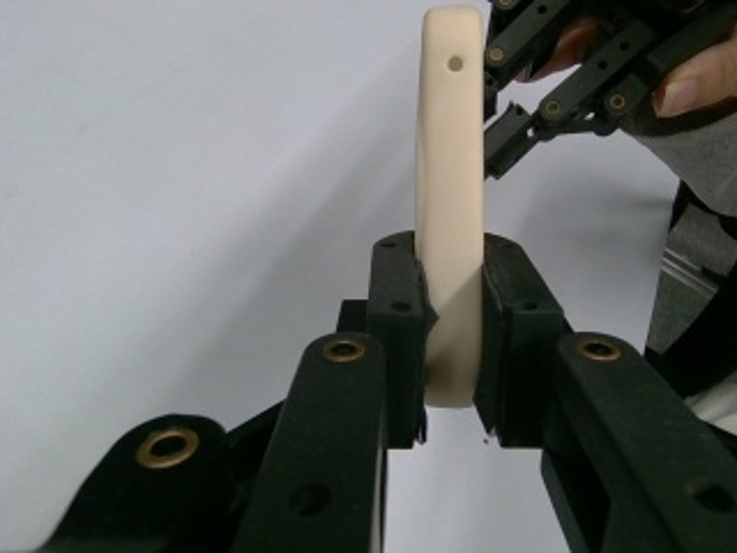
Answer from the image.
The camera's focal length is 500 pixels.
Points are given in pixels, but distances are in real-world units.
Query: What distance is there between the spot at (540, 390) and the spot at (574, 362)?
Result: Around 1.4 centimeters, point to point.
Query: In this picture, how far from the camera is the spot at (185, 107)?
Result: 33.1 centimeters, roughly.
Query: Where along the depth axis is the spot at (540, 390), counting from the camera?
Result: It's roughly 8.3 centimeters from the lens.
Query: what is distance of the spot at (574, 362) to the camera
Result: Close to 7.0 centimeters.
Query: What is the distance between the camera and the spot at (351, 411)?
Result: Around 6.4 centimeters.
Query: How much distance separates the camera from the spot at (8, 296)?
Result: Around 24.7 centimeters.
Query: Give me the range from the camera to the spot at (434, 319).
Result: The camera is 9.7 centimeters from the spot at (434, 319).
